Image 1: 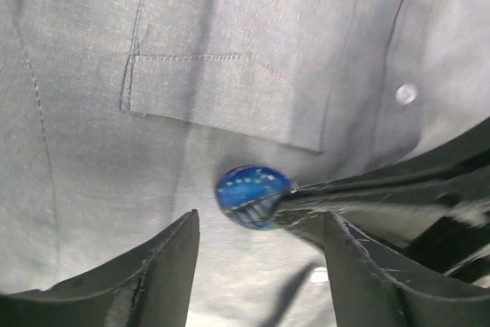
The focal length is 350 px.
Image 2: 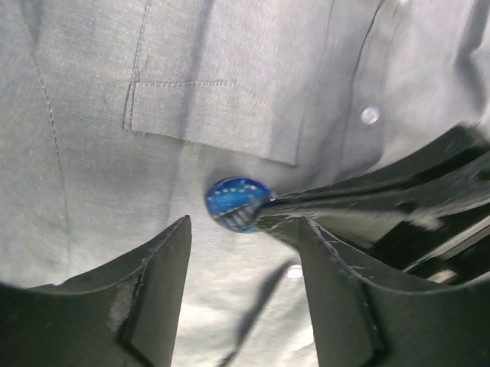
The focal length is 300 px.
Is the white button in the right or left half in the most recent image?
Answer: right
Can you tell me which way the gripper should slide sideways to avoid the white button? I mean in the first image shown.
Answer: left
